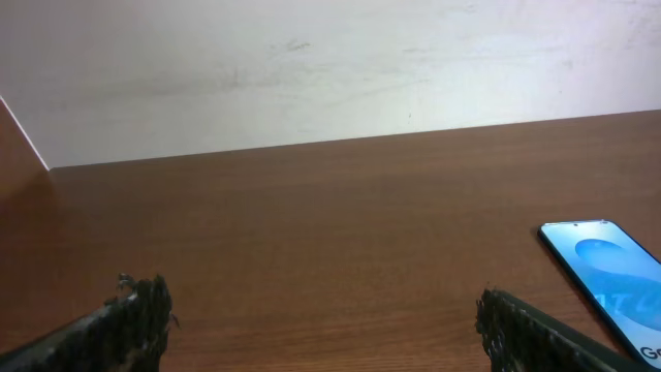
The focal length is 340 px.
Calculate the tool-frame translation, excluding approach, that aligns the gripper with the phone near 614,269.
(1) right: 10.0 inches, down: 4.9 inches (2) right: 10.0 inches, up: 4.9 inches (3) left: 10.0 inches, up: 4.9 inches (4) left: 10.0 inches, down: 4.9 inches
(1) right: 10.0 inches, down: 4.9 inches
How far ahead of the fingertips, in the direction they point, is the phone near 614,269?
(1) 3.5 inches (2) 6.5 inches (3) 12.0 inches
(2) 6.5 inches
